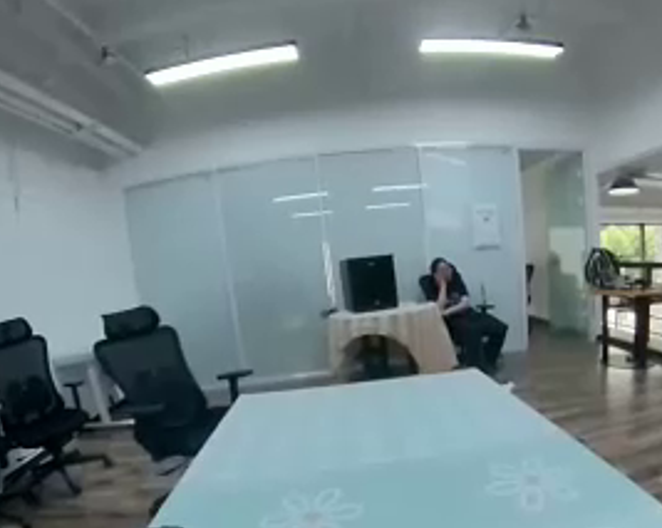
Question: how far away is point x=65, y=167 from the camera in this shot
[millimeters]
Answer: Maybe 3409 millimeters.

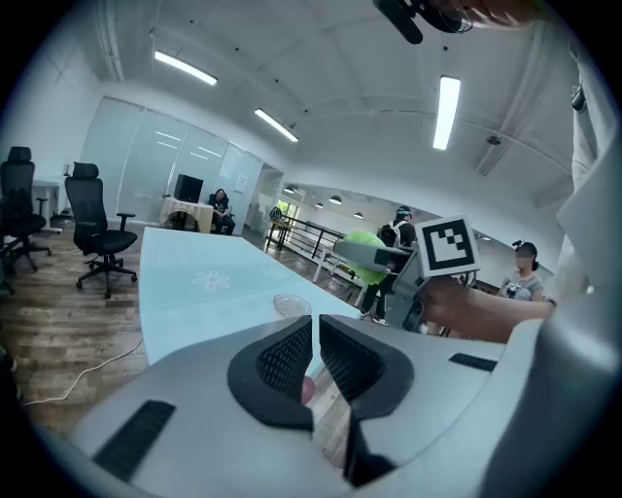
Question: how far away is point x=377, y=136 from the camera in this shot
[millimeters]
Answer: Maybe 2965 millimeters.

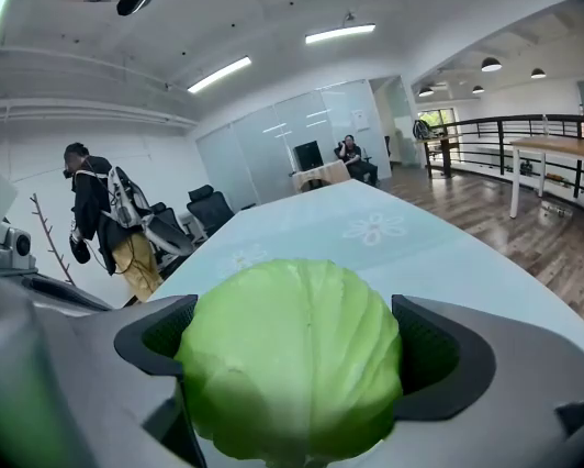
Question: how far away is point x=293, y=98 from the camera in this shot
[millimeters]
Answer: Maybe 2820 millimeters.

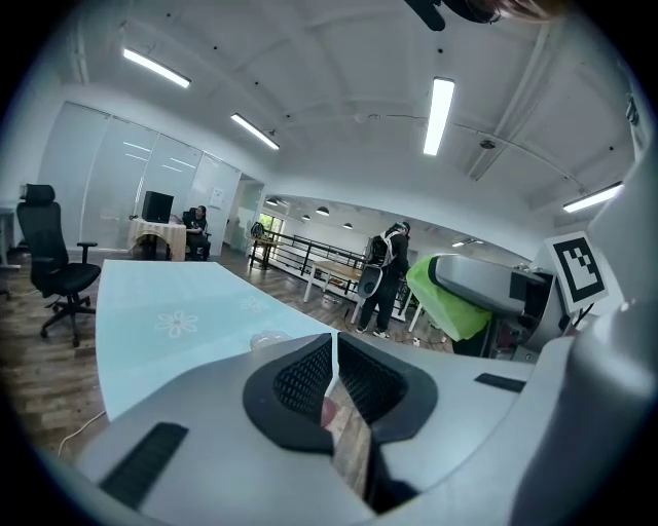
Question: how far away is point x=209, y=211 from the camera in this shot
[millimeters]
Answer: Maybe 2982 millimeters.

